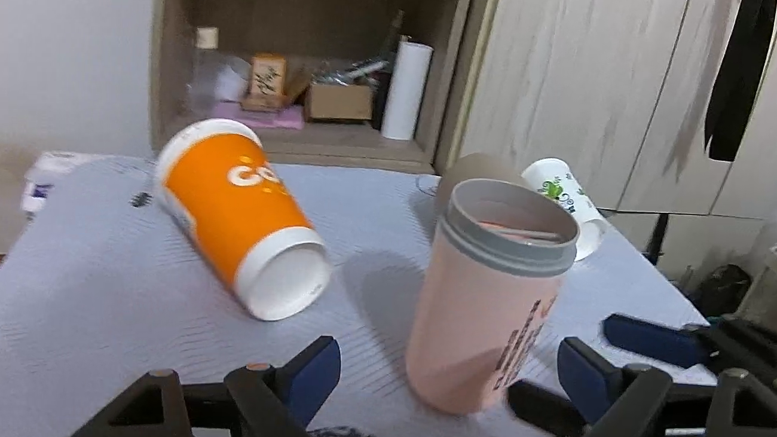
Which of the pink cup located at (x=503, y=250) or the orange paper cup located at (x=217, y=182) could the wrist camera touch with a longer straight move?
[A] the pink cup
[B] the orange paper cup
[B]

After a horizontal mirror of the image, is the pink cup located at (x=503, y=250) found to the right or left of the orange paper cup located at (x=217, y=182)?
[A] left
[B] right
[A]

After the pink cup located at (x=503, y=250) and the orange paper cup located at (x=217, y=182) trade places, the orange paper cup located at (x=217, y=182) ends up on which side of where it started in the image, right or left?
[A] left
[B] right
[B]

